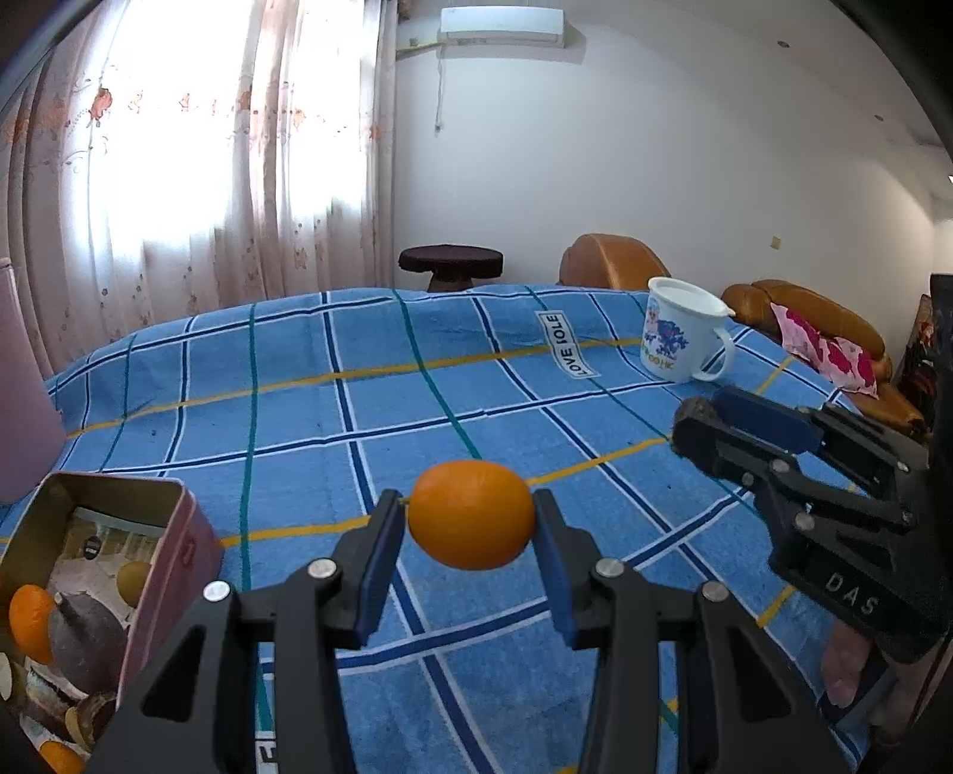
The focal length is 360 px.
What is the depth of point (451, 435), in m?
0.260
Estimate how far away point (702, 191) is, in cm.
180.2
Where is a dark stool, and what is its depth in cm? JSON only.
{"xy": [450, 262], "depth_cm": 187.1}
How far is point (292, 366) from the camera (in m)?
0.305
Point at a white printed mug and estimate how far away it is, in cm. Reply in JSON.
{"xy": [684, 336], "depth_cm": 32.5}
